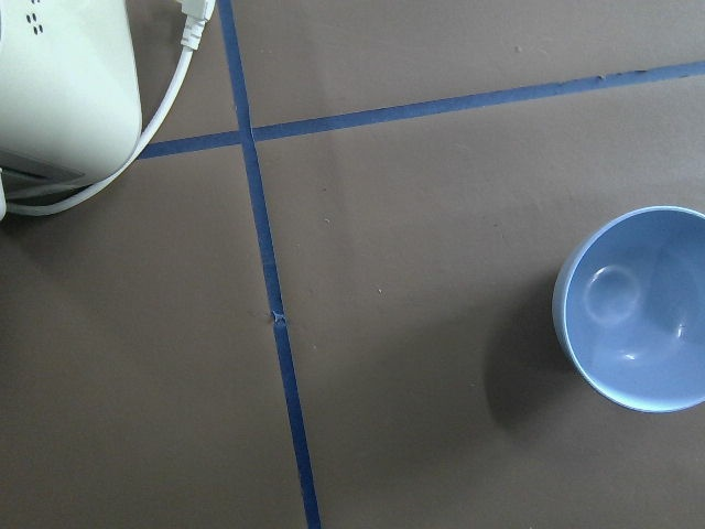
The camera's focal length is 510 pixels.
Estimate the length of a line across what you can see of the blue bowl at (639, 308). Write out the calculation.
Actual span ≈ 12.6 cm
Edge pixels: (628, 213), (628, 407)
Apparent span = 407 − 213 = 194 px
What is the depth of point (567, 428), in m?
0.38
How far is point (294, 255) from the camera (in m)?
0.37
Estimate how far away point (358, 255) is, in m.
0.37
